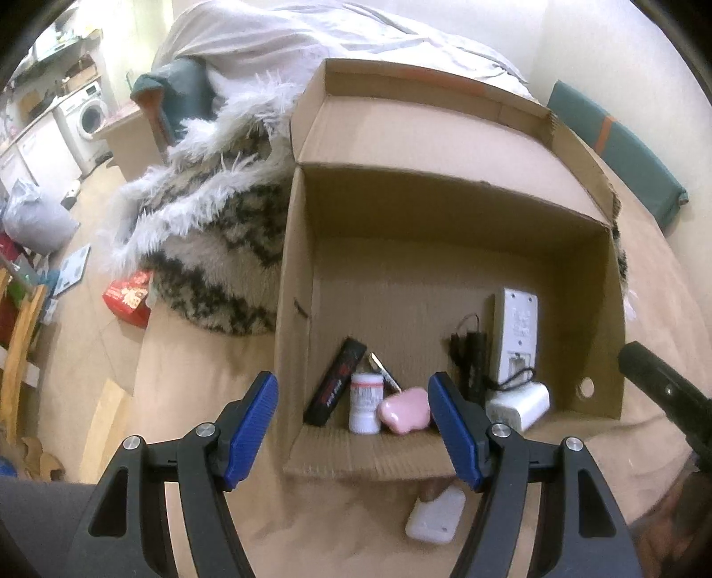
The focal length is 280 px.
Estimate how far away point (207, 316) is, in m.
0.242
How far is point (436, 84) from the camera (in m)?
0.228
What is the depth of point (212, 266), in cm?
21.2
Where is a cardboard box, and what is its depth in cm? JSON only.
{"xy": [438, 191], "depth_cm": 17.4}
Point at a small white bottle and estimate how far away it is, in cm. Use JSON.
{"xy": [367, 386], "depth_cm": 20.8}
